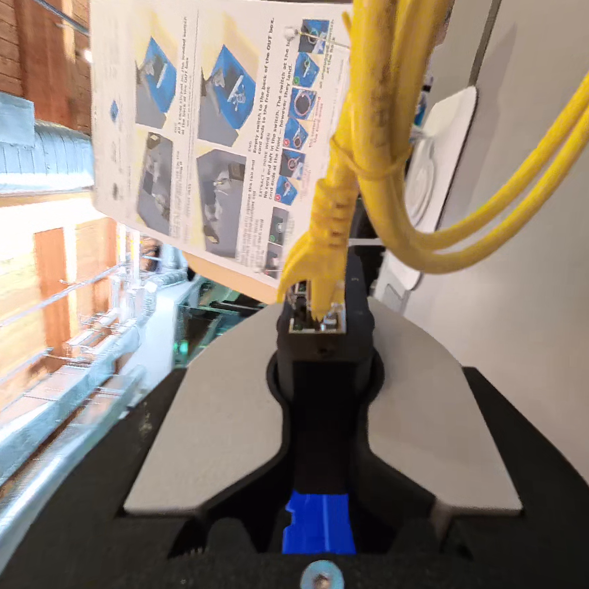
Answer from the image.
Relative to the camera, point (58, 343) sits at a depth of 176 in.
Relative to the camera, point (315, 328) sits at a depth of 3 in.
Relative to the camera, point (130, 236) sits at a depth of 211 in.
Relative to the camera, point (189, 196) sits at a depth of 20 in.
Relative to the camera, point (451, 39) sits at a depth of 20 in.
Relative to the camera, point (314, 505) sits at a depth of 18 in.
